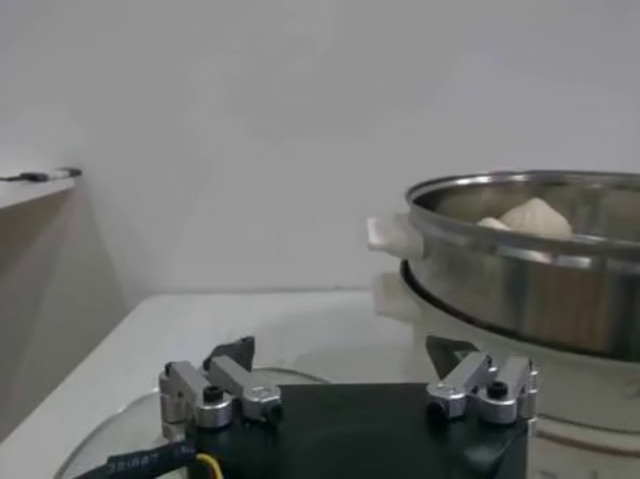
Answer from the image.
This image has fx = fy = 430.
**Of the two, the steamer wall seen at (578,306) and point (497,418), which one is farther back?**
the steamer wall seen at (578,306)

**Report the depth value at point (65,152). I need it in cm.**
68 cm

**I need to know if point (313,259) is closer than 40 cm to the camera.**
no

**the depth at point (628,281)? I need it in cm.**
24 cm

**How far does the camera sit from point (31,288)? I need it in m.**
0.75 m

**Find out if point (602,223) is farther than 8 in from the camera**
yes

